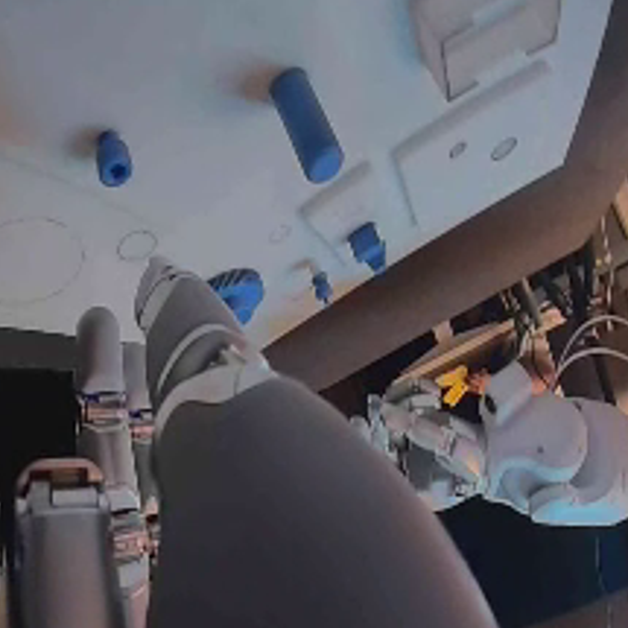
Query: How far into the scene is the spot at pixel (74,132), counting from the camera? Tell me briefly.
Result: Depth: 141 mm.
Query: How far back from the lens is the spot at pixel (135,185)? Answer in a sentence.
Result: It's about 182 mm away.
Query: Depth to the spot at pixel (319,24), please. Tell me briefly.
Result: Somewhere near 159 mm.
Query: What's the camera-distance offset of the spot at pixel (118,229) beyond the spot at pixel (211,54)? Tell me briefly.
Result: Around 50 mm deeper.
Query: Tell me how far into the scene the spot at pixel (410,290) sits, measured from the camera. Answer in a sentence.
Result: I'd estimate 522 mm.
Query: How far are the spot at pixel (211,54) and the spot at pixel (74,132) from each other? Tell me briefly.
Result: Roughly 61 mm.
